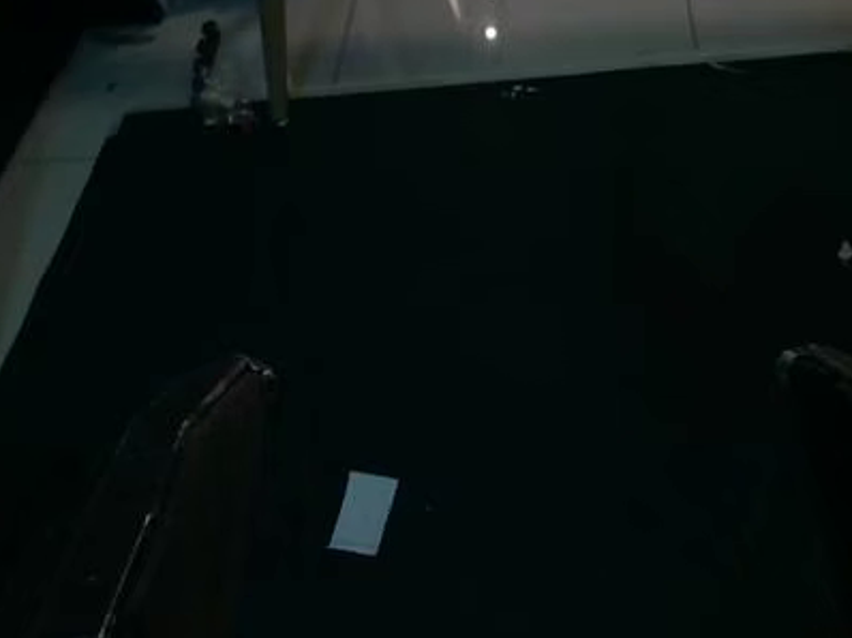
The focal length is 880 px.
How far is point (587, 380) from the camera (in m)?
0.956
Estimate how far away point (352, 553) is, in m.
0.882
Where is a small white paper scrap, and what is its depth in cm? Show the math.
Position in the image: (369, 495)
Endpoints: (353, 550), (374, 476)
Apparent size = sqrt((374 - 353)**2 + (550 - 476)**2) = 77 px
True size ~ 7.7 cm
Distance from the camera = focal length * true size / apparent size = 880 * 7.7 / 77 = 88.0 cm
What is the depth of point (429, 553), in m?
0.869
